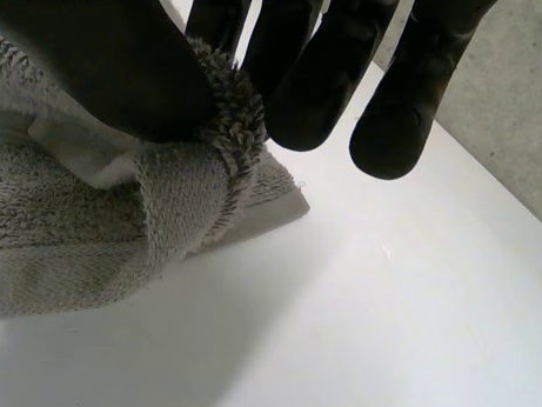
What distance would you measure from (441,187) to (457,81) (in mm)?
188

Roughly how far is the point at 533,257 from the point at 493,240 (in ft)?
0.223

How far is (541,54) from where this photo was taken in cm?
54.5

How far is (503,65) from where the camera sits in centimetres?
56.7

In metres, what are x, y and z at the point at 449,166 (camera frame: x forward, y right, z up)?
(0.539, 0.202, 0.043)

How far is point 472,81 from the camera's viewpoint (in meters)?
0.590

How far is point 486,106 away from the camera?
1.937 feet

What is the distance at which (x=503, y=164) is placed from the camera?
1.974 feet

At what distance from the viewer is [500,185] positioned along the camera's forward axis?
595mm

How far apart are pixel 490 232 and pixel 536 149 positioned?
178 mm

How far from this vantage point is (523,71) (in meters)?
0.559

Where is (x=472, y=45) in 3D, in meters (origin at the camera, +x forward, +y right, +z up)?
(0.575, 0.247, 0.195)

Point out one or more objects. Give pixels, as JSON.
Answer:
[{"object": "towel", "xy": [68, 231]}]

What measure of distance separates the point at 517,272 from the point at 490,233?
44 mm

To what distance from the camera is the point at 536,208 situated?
601 millimetres
